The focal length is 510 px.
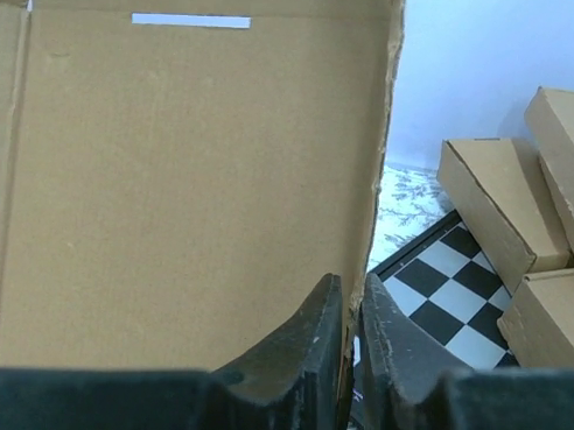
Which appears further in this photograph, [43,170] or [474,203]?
[474,203]

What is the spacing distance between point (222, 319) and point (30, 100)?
0.113m

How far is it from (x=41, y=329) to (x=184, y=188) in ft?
0.246

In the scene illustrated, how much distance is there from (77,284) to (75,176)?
4.1 cm

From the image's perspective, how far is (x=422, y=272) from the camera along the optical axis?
412 mm

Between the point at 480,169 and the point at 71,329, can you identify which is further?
the point at 480,169

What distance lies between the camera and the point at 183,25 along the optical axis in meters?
0.196

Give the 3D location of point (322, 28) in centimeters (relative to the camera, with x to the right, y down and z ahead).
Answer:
(1.3, -6.8, 18.4)

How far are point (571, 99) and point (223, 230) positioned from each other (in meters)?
0.398

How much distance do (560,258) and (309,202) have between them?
27.5 cm

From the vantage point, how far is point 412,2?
0.500 meters

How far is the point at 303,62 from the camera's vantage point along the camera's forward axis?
0.606 ft

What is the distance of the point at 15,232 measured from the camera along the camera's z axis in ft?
0.674

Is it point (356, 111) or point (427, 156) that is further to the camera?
point (427, 156)

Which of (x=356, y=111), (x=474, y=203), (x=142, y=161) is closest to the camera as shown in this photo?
(x=356, y=111)

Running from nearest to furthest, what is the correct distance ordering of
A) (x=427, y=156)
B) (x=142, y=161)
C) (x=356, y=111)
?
1. (x=356, y=111)
2. (x=142, y=161)
3. (x=427, y=156)

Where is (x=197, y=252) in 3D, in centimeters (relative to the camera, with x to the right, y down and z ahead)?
(-3.2, 1.4, 19.0)

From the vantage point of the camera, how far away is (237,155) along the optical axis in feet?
0.621

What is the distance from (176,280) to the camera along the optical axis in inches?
7.51

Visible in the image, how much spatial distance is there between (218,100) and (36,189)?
0.257 ft

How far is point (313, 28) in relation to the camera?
18.5cm

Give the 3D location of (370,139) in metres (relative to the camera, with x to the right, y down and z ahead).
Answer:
(0.029, -0.026, 0.174)

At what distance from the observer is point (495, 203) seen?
415mm
